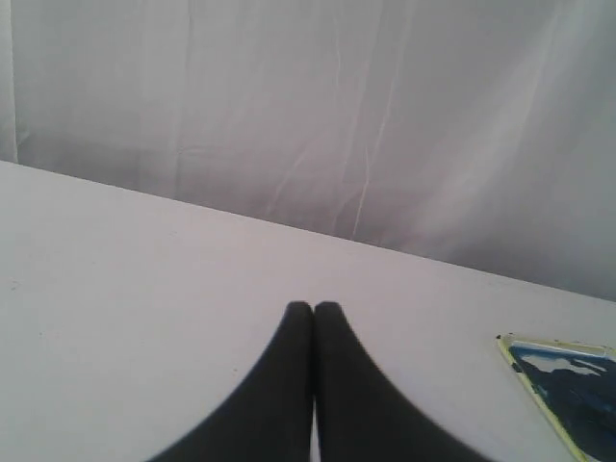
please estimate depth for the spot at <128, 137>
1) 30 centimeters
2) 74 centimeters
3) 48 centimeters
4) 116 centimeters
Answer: 2
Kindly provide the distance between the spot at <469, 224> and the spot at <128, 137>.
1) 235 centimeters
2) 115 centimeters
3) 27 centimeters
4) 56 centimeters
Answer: 4
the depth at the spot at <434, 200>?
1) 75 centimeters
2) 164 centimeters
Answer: 1
